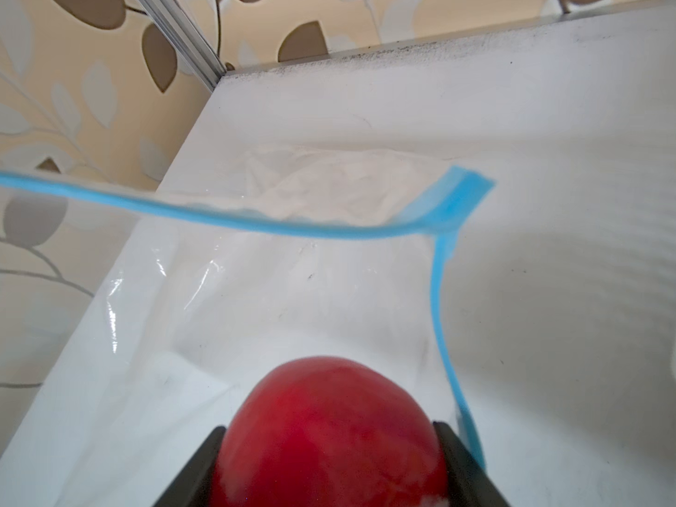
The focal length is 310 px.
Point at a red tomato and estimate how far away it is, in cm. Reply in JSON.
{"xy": [331, 475], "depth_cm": 6.4}
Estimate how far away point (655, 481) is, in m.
0.15
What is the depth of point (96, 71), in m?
0.44
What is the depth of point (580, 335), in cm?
18.7
